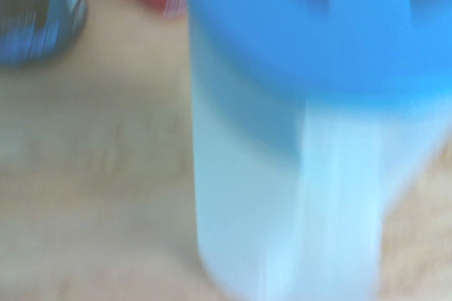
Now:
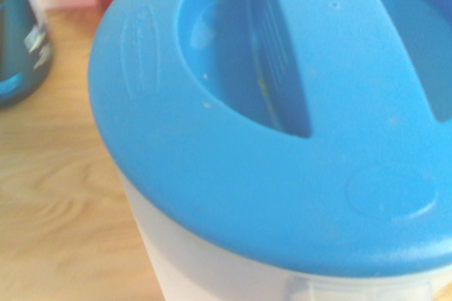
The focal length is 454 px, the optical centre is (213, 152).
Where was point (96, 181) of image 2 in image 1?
[128, 138]
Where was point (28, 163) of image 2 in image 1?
[64, 120]
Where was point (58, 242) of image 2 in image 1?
[94, 192]
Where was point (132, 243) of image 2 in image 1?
[163, 195]
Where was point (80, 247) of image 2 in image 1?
[115, 196]
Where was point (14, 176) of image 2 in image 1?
[52, 131]
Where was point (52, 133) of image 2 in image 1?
[85, 94]
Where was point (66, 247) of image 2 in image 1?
[102, 196]
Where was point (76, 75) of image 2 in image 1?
[106, 42]
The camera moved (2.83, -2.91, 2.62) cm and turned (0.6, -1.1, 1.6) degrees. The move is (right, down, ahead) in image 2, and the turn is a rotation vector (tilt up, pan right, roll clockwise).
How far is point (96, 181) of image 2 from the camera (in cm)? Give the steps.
Match in image 1: (128, 138)
Lens distortion: small
With the camera's turn undone = (128, 138) rotated by (-0.6, 1.1, -1.6) degrees = (137, 145)
Disparity in x = 137 - 96 = 41 px
Pixels from centre = 137 - 213 = -76 px
Depth = (focal length * move right - pixels from centre * move ahead) / disparity = (454 * 2.83 - (-76) * 2.62) / 41 = (1284.82 - (-199.12)) / 41 = 1483.94 / 41 = 36.2 cm
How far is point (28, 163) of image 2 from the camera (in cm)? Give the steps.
Match in image 1: (64, 120)
Lens distortion: small
With the camera's turn undone = (64, 120) rotated by (-0.6, 1.1, -1.6) degrees = (73, 129)
Disparity in x = 73 - 28 = 45 px
Pixels from centre = 73 - 213 = -140 px
Depth = (focal length * move right - pixels from centre * move ahead) / disparity = (454 * 2.83 - (-140) * 2.62) / 45 = (1284.82 - (-366.8)) / 45 = 1651.62 / 45 = 36.7 cm
